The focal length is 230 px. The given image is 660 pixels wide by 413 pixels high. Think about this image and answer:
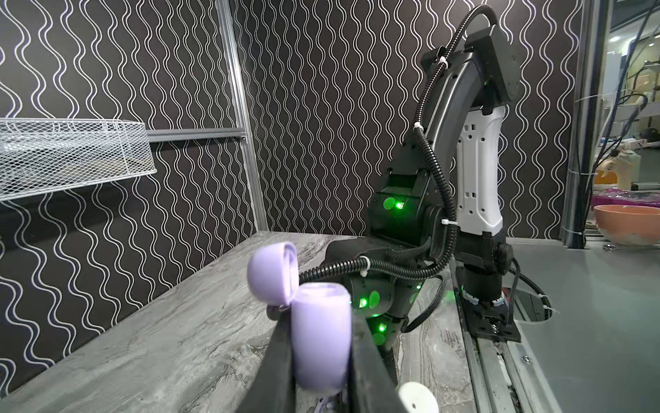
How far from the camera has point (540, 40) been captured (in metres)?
0.550

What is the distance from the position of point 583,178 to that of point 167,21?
1200 mm

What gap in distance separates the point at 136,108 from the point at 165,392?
62.5 centimetres

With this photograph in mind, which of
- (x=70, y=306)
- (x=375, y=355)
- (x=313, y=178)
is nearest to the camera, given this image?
(x=375, y=355)

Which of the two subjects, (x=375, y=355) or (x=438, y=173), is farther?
(x=438, y=173)

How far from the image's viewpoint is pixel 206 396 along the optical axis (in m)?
0.347

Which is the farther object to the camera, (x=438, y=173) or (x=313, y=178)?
(x=313, y=178)

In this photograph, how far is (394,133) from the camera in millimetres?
728

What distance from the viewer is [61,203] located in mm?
490

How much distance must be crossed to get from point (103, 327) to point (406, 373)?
2.203 feet

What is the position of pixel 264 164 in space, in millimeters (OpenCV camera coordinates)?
(-253, -114, 976)

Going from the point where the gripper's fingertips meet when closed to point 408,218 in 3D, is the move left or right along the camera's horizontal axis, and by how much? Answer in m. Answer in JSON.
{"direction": "right", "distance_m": 0.091}

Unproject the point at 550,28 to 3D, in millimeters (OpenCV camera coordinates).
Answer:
(531, -359, 538)

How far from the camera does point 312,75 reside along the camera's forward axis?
79.1cm

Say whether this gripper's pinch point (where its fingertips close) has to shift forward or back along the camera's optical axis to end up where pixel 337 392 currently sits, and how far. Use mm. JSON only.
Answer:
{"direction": "back", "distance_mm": 24}

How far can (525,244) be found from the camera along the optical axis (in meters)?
0.623

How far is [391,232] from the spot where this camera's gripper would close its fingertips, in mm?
188

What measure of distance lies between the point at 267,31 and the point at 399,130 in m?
0.574

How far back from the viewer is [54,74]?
0.485 meters

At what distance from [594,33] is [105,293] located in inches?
48.29

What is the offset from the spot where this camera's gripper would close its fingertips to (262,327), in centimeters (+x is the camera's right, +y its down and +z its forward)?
(-12.4, 20.2, 37.1)

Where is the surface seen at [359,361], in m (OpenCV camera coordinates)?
(0.010, 0.046, 0.068)

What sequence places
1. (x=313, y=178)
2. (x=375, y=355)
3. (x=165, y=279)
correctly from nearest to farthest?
(x=375, y=355)
(x=165, y=279)
(x=313, y=178)

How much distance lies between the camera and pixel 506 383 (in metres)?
0.315

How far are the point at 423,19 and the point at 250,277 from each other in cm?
77.2

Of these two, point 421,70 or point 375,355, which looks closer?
point 375,355

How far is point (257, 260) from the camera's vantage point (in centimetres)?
8.5
